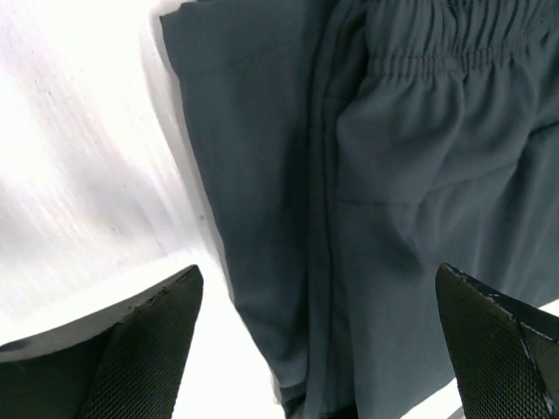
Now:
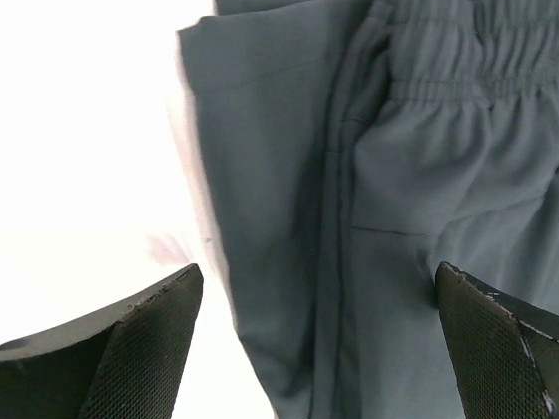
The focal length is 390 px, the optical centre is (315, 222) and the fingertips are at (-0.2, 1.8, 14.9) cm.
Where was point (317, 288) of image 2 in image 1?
[308, 259]
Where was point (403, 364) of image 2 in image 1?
[391, 324]
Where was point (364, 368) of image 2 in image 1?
[355, 330]
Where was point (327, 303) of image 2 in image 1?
[318, 273]
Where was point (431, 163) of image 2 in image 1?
[409, 135]
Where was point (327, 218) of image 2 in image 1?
[314, 193]
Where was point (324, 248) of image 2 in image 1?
[311, 221]
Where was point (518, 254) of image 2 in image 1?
[497, 218]
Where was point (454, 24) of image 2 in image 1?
out of view
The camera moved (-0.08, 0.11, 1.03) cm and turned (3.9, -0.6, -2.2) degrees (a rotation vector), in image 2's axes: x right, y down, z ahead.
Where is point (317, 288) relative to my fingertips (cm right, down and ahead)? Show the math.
Match in image 1: (308, 259)
Lens distortion: small
Without the rotation = (308, 259) rotated by (-3.9, 0.6, 2.2) degrees = (310, 286)
Shift in x = 310 - 317 = -7 px, too small to triangulate
Depth by eye ≈ 16.4 cm
Right of the camera = (x - centre x) × depth / focal length = (317 - 315) × 16.4 / 390 = 0.1 cm
Down from the camera = (y - centre y) × depth / focal length = (288 - 222) × 16.4 / 390 = 2.8 cm
From the fingertips = (right, down, depth) - fingertips = (0.1, 2.8, 16.4) - (-0.2, 1.8, 14.9) = (0.3, 1.0, 1.5) cm
Is that point where the fingertips would close? maybe
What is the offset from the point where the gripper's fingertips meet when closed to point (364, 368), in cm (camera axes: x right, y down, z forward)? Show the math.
Match in image 1: (355, 330)
Lens distortion: small
Without the rotation = (355, 330) rotated by (-3.9, 0.6, 2.2) degrees = (355, 361)
Shift in x = 355 - 364 = -9 px, too small to triangulate
Depth by eye ≈ 14.6 cm
Right of the camera = (x - centre x) × depth / focal length = (364 - 315) × 14.6 / 390 = 1.8 cm
Down from the camera = (y - centre y) × depth / focal length = (368 - 222) × 14.6 / 390 = 5.5 cm
From the fingertips = (right, down, depth) - fingertips = (1.8, 5.5, 14.6) - (-0.2, 1.8, 14.9) = (2.0, 3.7, -0.3) cm
Is that point where the fingertips would close? no
